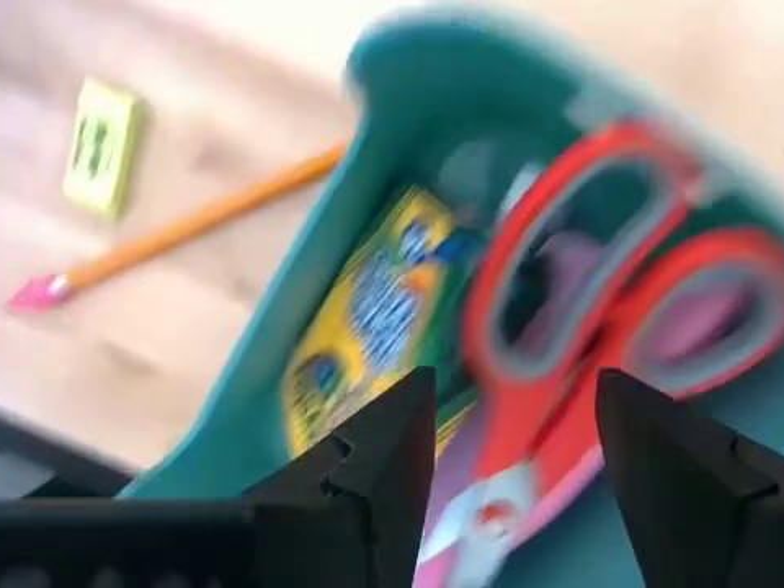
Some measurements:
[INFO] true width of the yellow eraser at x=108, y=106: 2.5 centimeters
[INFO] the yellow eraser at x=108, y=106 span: 4.9 centimeters
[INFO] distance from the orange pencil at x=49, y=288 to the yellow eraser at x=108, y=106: 8.5 centimeters
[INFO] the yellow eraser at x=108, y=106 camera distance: 20.6 centimeters
